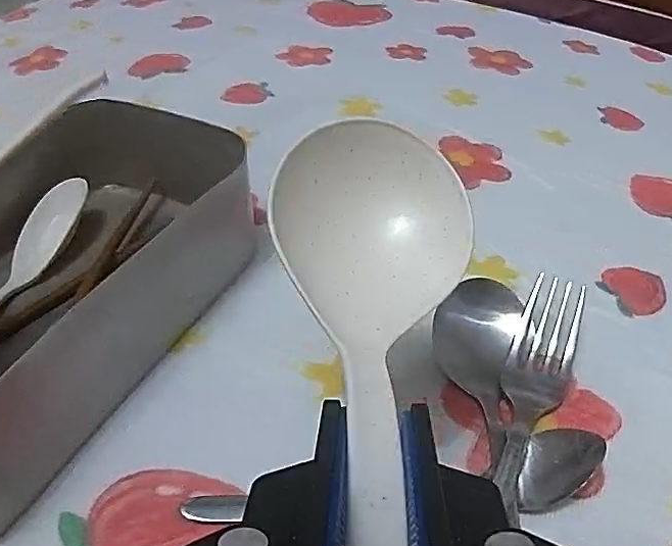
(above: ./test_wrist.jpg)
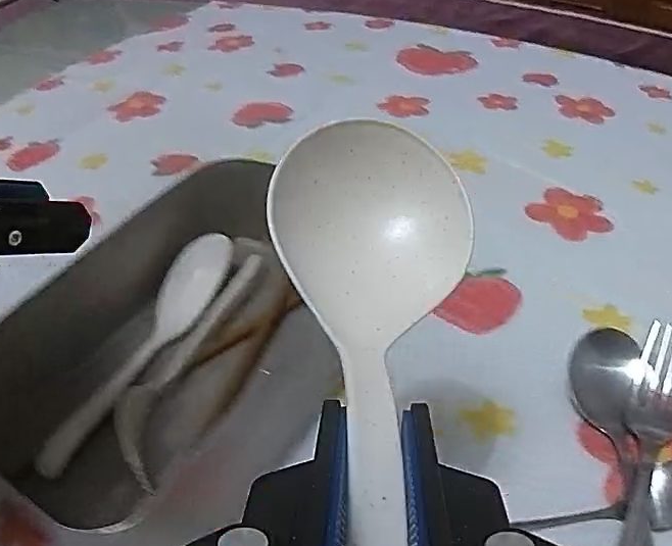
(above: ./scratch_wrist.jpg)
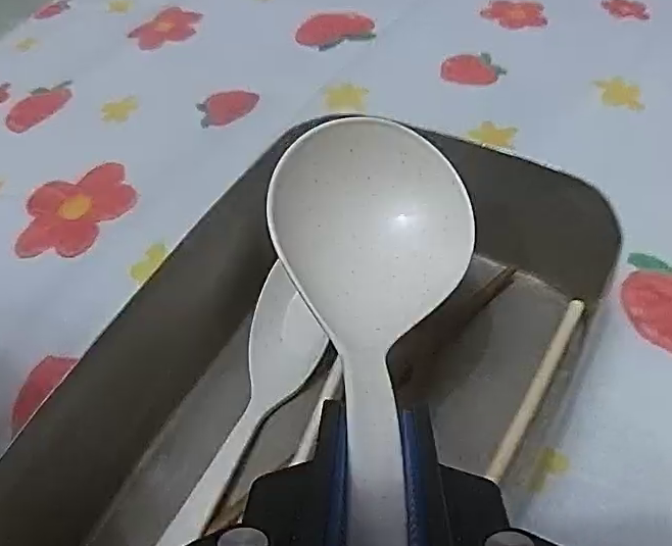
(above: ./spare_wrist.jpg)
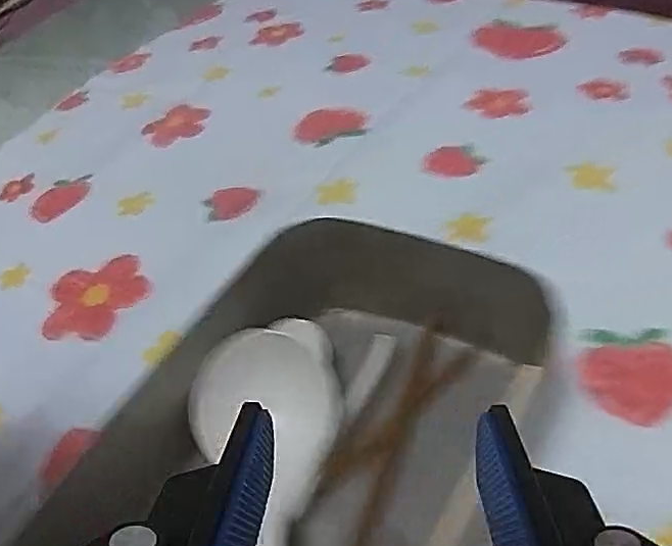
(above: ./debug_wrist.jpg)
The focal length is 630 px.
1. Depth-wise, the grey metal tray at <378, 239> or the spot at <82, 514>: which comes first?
The spot at <82, 514>
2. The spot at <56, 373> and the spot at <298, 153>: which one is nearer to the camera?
The spot at <56, 373>
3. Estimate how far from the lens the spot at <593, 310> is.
~27.2 cm
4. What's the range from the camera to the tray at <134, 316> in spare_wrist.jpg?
~18.2 cm
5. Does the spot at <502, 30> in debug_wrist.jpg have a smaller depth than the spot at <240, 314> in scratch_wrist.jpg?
No
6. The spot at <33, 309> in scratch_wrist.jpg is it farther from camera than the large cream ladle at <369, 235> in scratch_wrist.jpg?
Yes
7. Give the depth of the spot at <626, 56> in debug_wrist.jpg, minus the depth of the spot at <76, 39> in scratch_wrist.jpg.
-30.4 cm
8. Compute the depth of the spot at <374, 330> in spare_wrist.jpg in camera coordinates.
~14.4 cm
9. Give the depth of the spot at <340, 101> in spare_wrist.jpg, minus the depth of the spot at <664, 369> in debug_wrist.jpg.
8.6 cm
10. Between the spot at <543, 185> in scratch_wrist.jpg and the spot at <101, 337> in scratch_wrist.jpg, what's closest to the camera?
The spot at <101, 337> in scratch_wrist.jpg
